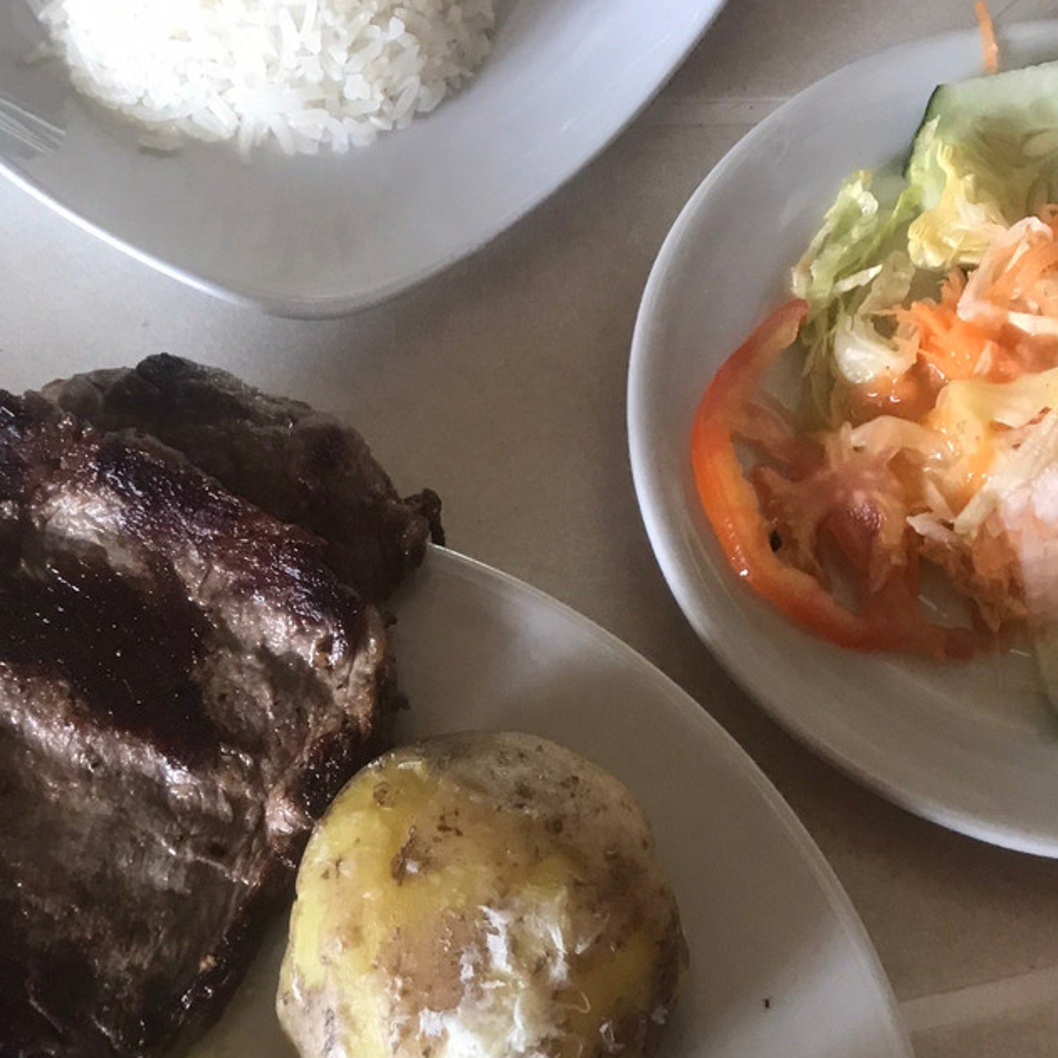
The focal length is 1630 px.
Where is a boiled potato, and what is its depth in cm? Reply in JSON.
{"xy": [481, 946], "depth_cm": 24.8}
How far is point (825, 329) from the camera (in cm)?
33.1
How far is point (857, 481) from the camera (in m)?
0.314
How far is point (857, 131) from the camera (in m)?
0.337
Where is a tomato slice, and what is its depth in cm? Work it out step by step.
Pixel: (753, 529)
Edges: (709, 385), (877, 649)
Size in pixels = sqrt((877 - 709)^2 + (649 - 385)^2) = 313 px
Real size: about 5.9 cm
Distance = focal length * real size / size in pixels = 1630 * 5.9 / 313 = 30.7 cm
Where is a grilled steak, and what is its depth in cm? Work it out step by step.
Pixel: (269, 459)
Edges: (76, 375), (439, 543)
Size in pixels = sqrt((439 - 76)^2 + (543 - 375)^2) = 400 px
Real size: about 7.4 cm
Distance = focal length * real size / size in pixels = 1630 * 7.4 / 400 = 30.2 cm
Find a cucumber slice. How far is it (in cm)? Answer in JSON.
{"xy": [1030, 131], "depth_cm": 33.0}
